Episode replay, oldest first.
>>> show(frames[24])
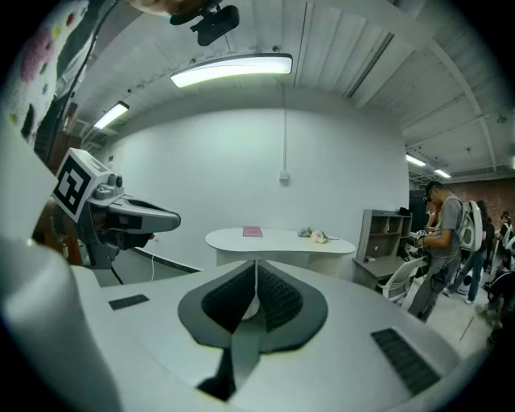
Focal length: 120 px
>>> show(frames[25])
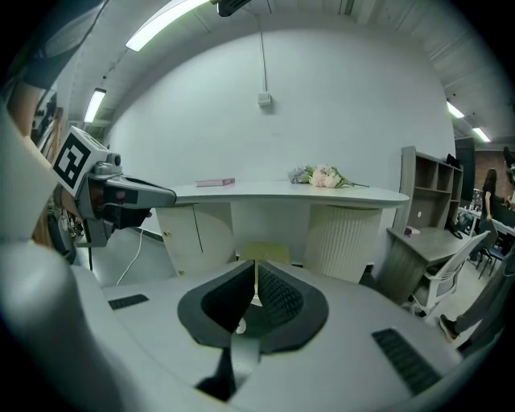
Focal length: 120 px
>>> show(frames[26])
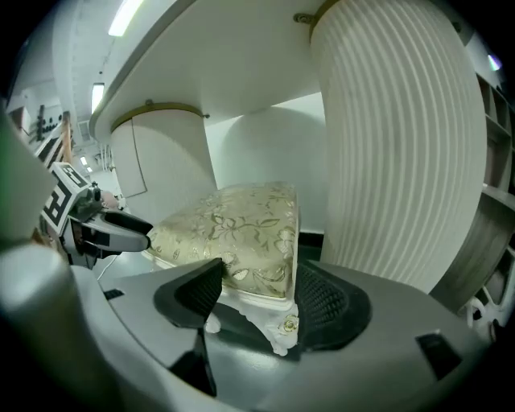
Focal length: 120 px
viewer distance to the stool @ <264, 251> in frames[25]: 61 cm
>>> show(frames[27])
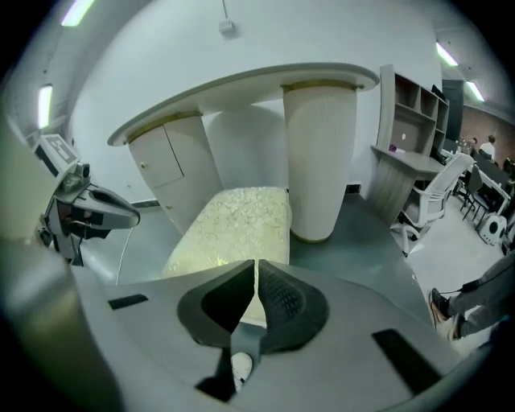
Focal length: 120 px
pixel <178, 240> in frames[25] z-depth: 46 cm
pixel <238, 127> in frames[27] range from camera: 75 cm
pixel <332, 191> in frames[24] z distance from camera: 118 cm
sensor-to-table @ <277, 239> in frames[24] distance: 94 cm
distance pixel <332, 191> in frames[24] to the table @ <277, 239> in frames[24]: 80 cm
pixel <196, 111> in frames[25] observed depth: 81 cm
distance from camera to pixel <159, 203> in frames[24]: 140 cm
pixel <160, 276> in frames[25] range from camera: 88 cm
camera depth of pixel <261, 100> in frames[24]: 122 cm
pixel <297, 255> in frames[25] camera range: 91 cm
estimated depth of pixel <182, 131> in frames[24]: 133 cm
